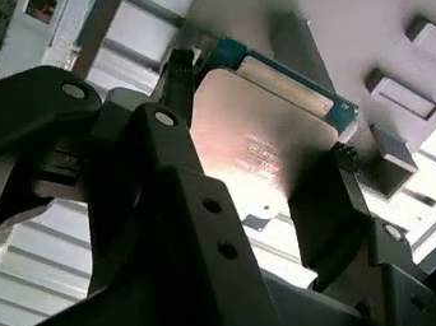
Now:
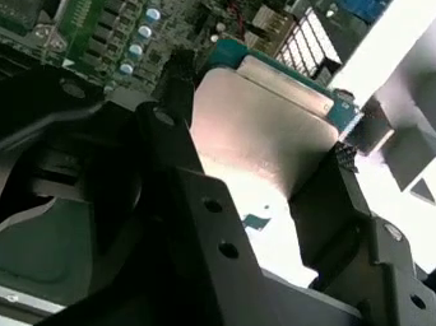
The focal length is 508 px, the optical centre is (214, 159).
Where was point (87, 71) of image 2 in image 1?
out of view
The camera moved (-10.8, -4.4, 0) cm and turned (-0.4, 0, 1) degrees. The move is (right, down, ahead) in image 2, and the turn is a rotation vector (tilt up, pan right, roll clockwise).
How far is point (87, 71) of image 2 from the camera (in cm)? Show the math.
Match in image 1: out of view, so can't triangulate
Depth ≈ 33.8 cm
